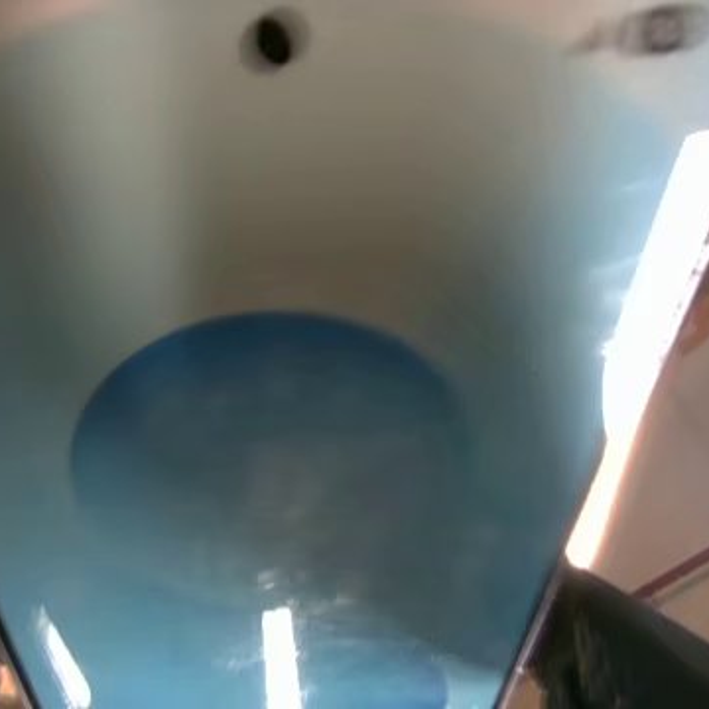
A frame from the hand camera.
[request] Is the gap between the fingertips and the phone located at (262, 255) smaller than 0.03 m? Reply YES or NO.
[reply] NO.
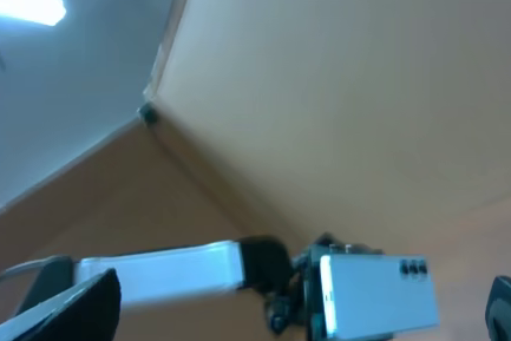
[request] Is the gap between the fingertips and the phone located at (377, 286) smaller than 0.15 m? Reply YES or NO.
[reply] NO.
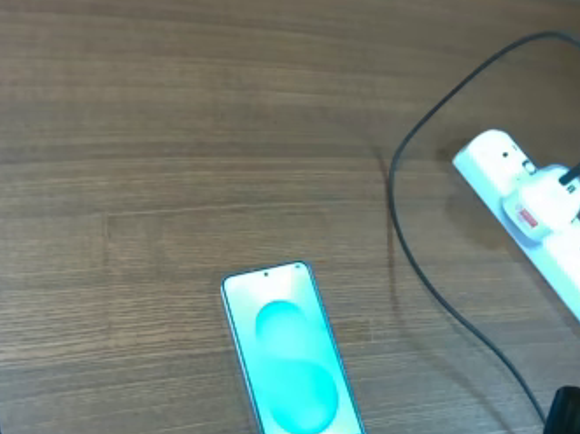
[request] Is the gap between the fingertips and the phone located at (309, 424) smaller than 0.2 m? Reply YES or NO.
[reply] NO.
